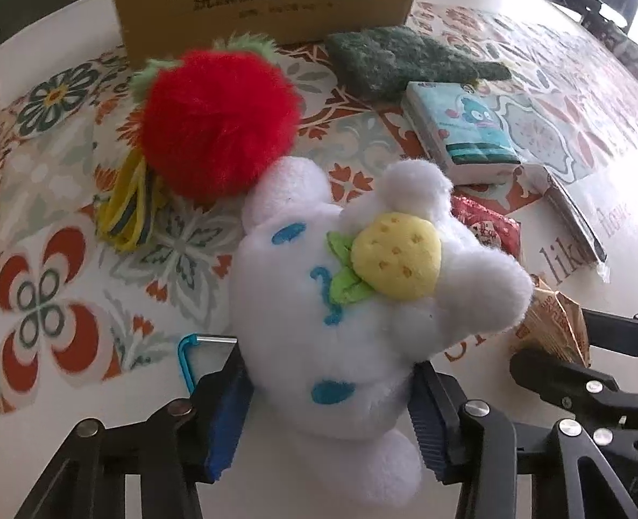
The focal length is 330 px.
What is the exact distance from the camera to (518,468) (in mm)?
60

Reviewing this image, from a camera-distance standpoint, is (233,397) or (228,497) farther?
(228,497)

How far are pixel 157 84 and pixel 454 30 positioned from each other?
0.33 meters

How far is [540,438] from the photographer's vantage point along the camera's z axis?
2.46 inches

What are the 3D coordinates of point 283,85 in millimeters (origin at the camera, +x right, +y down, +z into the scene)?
(-17, -82, 141)

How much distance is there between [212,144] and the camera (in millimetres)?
119

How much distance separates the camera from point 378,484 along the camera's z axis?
8.8 cm

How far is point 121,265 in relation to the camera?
0.477 ft

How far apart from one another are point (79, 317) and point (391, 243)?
0.493 feet

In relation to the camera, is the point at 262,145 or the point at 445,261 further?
the point at 262,145

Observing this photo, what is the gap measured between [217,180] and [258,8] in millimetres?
151

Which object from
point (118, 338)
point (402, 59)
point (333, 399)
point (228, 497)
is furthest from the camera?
point (402, 59)

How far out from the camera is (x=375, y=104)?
20.6cm

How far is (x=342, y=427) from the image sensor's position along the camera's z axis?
0.09 metres

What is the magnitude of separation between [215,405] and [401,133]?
18.6 cm

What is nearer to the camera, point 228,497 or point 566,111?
point 228,497

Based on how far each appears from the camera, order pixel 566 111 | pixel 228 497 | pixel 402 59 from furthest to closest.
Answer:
pixel 566 111
pixel 402 59
pixel 228 497

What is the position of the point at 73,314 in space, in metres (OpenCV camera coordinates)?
(-0.124, 0.027, 0.133)

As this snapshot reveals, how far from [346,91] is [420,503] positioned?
0.25 m

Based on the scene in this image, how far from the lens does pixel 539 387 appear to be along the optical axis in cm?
10.9

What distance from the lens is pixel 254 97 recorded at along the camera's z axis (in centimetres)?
12.4

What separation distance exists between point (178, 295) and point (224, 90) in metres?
0.09

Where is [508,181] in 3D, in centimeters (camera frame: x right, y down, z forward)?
(12.7, -5.3, 19.3)
